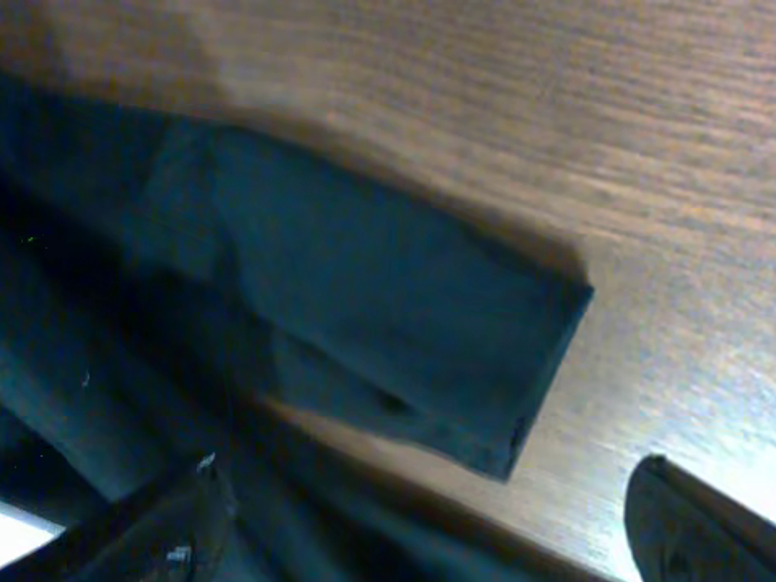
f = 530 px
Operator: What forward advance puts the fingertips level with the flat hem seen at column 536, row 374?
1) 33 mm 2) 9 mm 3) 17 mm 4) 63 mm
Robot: 4
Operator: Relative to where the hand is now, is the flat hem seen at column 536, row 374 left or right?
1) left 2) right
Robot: 2
